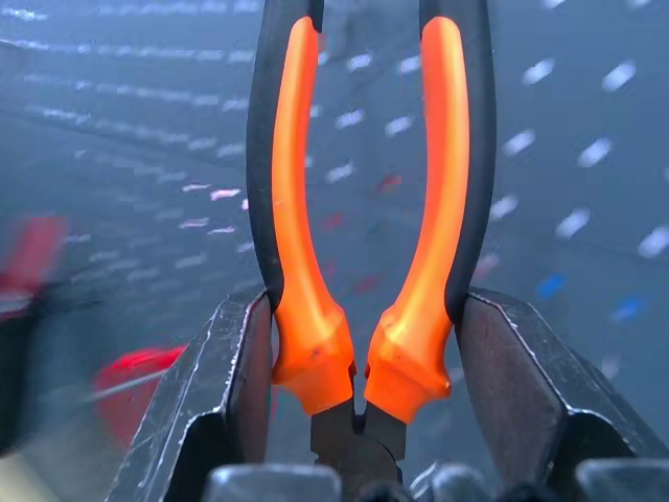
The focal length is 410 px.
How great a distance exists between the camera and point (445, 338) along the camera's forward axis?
91 mm

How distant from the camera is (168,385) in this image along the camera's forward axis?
0.066m

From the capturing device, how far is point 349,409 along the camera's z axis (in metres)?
0.091

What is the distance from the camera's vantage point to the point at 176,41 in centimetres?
23.2

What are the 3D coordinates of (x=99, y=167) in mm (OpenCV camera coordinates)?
(-169, -62, 300)

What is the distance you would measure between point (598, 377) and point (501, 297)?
0.024 m

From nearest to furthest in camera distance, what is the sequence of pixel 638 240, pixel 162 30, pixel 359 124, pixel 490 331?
pixel 490 331 < pixel 638 240 < pixel 359 124 < pixel 162 30

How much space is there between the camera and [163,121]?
0.818ft

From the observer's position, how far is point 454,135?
0.084 metres

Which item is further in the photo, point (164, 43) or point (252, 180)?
point (164, 43)

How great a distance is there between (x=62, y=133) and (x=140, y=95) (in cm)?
10.8

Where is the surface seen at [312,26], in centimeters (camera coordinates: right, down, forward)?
(-0.4, -5.0, 9.1)

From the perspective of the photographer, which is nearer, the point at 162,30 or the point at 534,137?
the point at 534,137

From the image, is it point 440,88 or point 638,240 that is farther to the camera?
point 638,240

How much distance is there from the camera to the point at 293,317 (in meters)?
0.090

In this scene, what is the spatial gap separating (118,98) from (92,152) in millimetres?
57

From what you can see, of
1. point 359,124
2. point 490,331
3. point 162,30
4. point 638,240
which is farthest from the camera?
point 162,30

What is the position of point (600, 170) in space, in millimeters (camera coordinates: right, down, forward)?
(95, -28, 143)

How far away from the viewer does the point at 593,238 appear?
14.7 cm

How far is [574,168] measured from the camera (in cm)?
14.7

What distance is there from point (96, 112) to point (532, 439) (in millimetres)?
319

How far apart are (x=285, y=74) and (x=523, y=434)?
0.083 metres
